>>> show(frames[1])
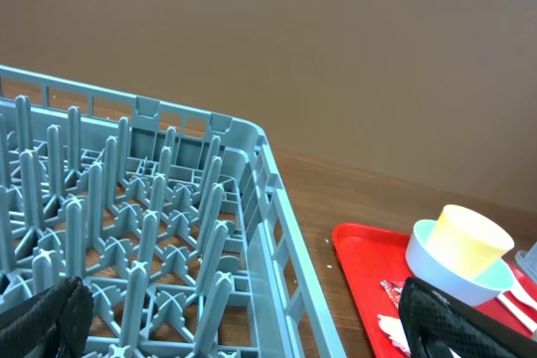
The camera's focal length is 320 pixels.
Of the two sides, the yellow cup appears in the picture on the right.
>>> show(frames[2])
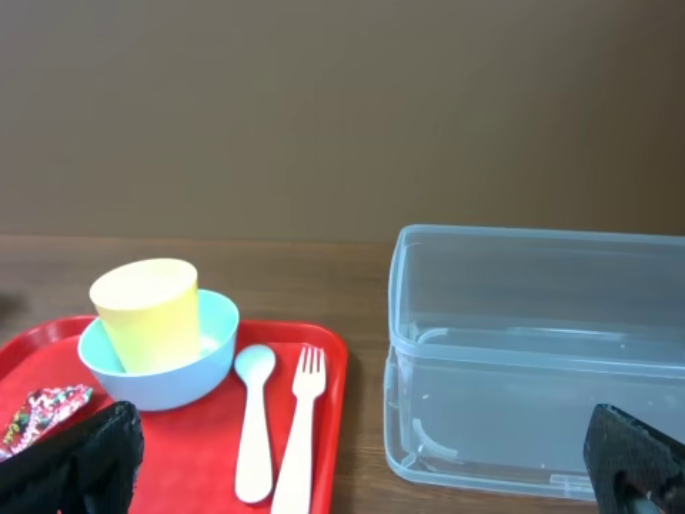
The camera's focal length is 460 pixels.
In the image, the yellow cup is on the left.
